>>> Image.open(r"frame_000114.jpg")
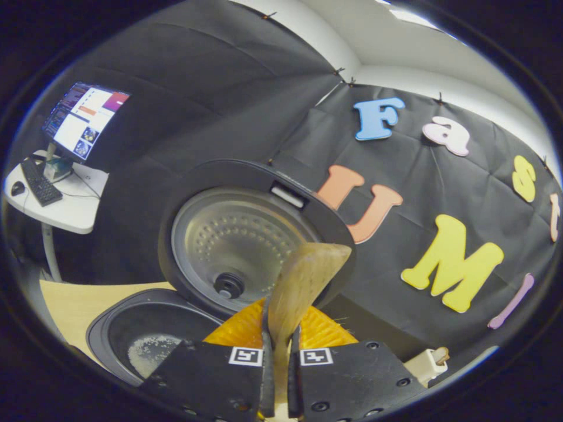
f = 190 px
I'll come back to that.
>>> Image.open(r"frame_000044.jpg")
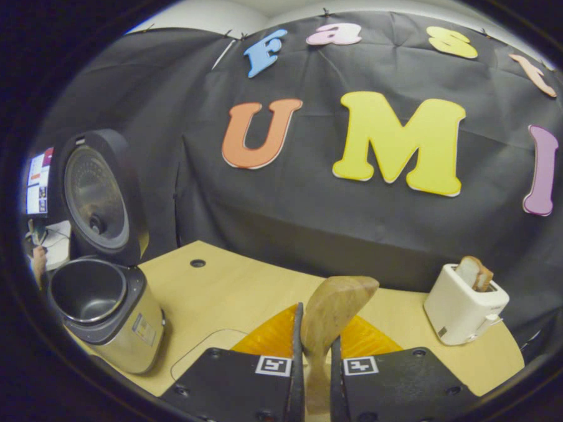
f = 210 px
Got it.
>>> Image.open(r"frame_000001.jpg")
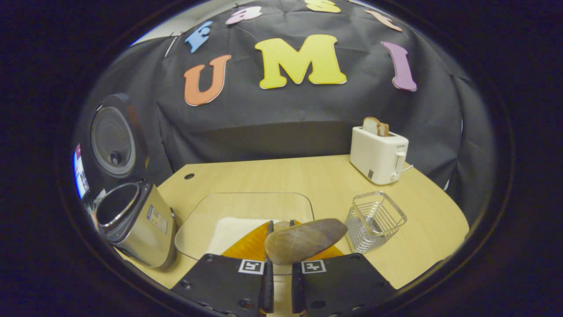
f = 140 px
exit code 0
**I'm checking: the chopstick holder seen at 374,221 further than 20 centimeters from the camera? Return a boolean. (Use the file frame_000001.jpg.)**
true

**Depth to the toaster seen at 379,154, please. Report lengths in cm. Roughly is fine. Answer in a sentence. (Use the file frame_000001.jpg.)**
The toaster seen at 379,154 is at a depth of 35 centimeters.

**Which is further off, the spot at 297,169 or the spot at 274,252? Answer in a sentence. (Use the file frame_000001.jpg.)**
Measured from the camera, the farther of the spot at 297,169 and the spot at 274,252 is the spot at 297,169.

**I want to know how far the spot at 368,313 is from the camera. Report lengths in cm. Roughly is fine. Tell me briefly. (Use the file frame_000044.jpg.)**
The camera depth at the spot at 368,313 is 41 centimeters.

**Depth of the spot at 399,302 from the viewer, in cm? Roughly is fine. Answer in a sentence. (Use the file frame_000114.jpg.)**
The photo places the spot at 399,302 at a depth of 48 centimeters.

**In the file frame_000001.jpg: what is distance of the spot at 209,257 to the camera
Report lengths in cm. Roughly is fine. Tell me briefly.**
The spot at 209,257 sits 7 centimeters from the camera.

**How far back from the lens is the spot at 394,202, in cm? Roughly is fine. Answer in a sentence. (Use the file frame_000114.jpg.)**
Looking through the camera, the spot at 394,202 is about 64 centimeters away.

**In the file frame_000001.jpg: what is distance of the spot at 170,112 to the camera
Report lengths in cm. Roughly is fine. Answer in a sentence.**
Relative to the camera, the spot at 170,112 sits at a depth of 64 centimeters.

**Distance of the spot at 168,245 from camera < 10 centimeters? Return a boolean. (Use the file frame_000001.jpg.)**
false

